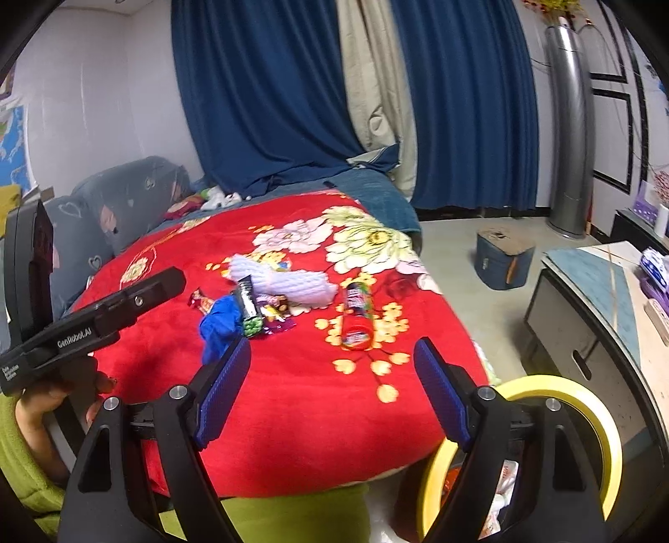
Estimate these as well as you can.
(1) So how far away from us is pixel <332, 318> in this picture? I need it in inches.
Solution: 12 inches
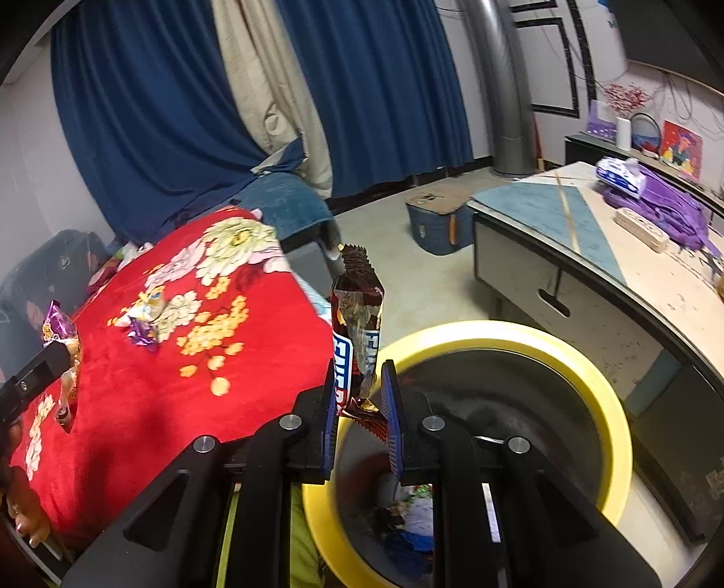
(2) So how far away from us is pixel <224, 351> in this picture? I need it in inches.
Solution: 9 inches
